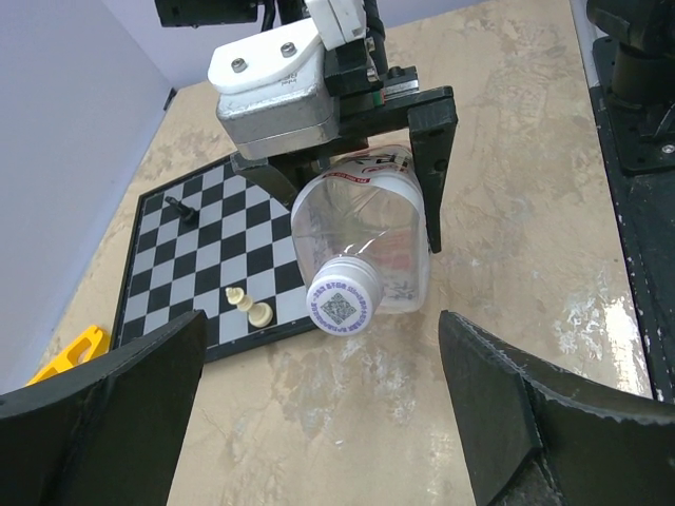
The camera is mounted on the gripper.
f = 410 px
So how far is the spot at (x=293, y=294) from the spot at (x=659, y=96)? [meters]
0.401
I want to know how far the spot at (x=321, y=73) is from the camera. [meters]
0.143
For this image, determine the depth of the spot at (x=122, y=245). [meters]
0.631
